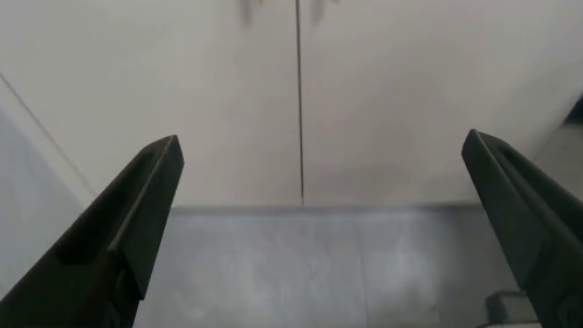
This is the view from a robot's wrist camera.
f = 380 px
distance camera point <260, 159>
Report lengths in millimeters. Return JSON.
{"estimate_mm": 615}
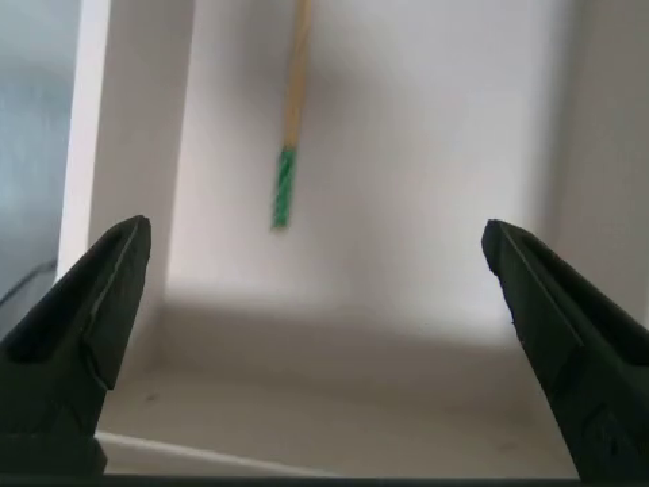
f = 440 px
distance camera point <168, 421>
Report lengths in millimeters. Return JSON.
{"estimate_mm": 280}
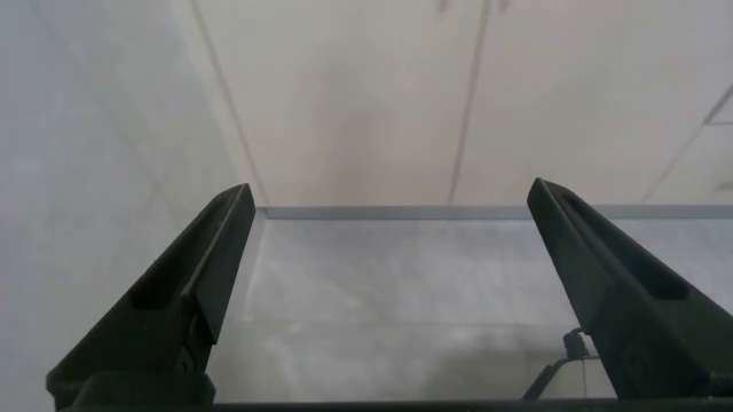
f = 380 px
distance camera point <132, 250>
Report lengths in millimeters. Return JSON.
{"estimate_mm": 436}
